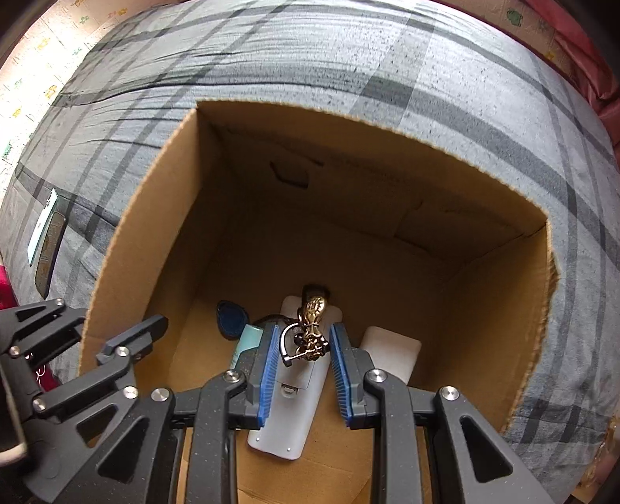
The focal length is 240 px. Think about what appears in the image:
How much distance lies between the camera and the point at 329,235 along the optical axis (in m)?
0.203

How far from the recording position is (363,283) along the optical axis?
0.190 m

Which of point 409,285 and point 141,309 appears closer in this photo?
point 141,309

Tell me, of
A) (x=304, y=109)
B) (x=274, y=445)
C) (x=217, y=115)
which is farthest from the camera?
(x=274, y=445)

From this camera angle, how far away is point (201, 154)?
0.138 metres

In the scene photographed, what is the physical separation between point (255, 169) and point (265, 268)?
0.081 meters

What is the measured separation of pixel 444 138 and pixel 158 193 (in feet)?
0.895

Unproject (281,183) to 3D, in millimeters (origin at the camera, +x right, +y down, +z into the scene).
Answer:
(-21, -53, 180)

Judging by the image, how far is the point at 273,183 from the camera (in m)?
0.183

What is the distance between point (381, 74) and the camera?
253mm

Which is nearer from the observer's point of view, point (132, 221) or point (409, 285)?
point (132, 221)

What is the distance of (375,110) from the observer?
0.771 ft

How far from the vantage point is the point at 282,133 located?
125 millimetres

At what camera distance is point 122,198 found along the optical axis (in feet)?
0.811

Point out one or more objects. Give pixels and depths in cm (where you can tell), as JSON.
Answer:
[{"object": "blue key fob", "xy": [230, 321], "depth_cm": 18.8}, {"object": "gold keychain", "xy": [314, 313]}, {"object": "teal tube", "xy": [246, 341], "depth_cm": 16.8}, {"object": "white remote", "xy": [285, 420], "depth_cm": 15.1}, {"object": "white charger", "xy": [395, 349], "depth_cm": 15.3}]

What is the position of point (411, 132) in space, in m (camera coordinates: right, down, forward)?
(0.110, -0.131, 0.224)

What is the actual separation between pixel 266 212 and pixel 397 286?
0.420 ft

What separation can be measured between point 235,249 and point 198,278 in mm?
42
